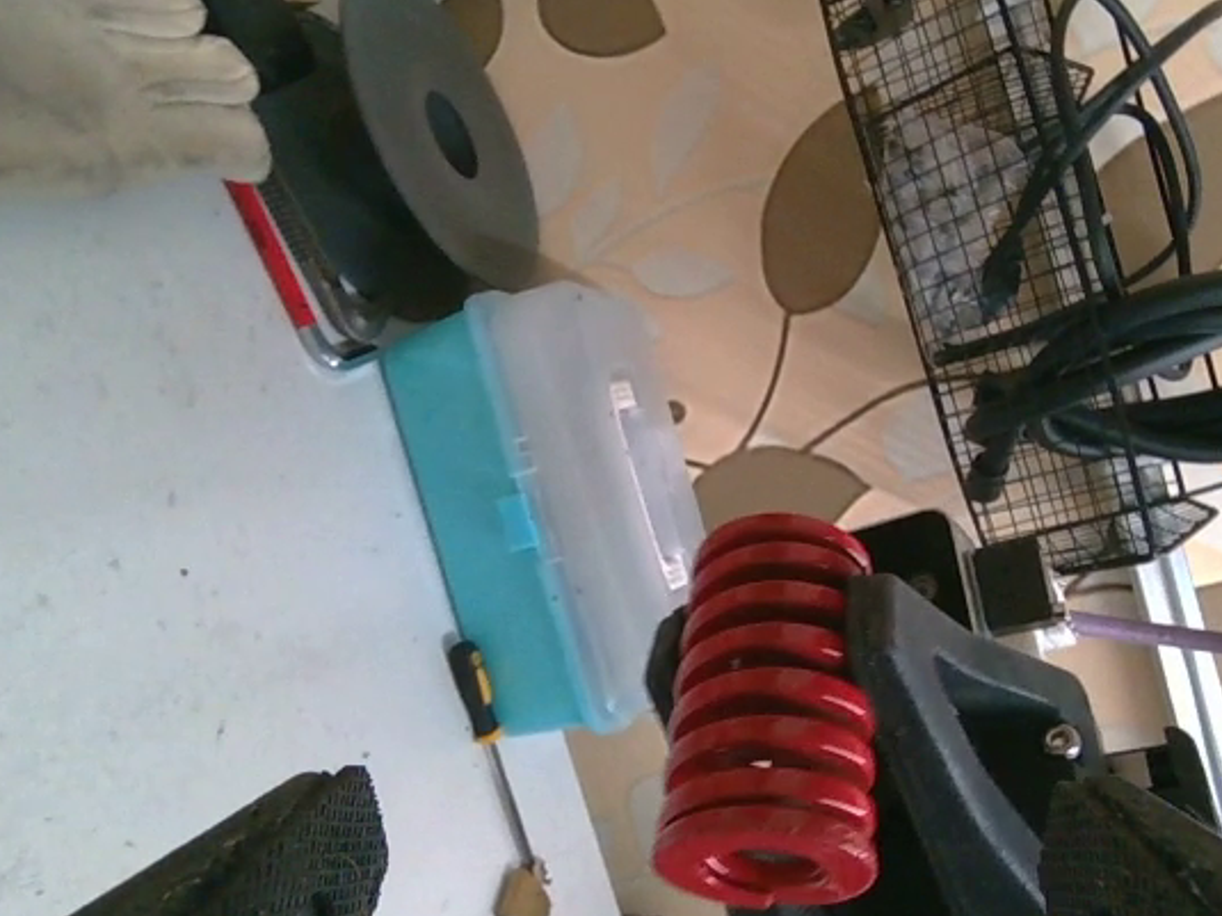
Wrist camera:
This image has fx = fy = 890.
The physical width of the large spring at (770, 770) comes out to twenty-five millimetres.
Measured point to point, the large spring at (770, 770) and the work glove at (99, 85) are four hundred four millimetres apart.
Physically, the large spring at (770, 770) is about fifty-four millimetres in length.
